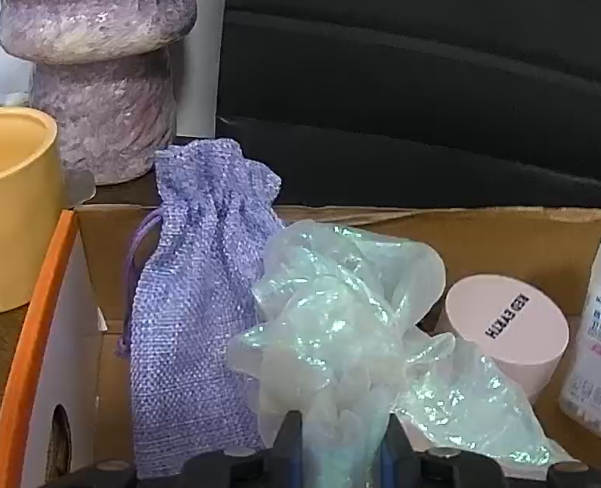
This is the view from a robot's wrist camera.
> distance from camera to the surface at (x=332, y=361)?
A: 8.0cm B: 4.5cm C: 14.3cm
C
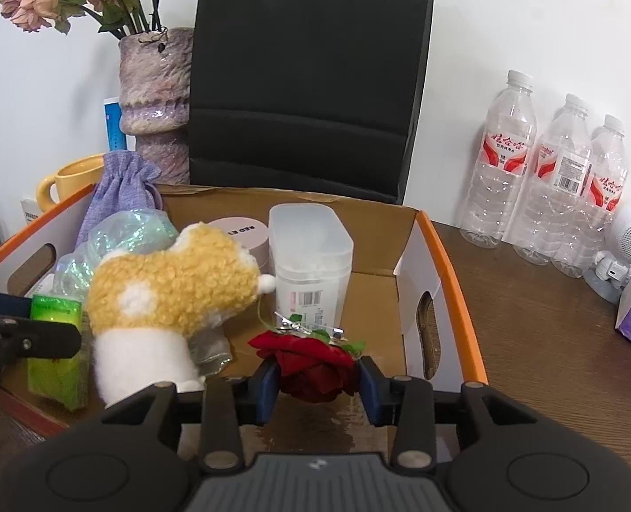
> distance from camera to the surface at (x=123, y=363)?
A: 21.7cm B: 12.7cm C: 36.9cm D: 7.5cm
B
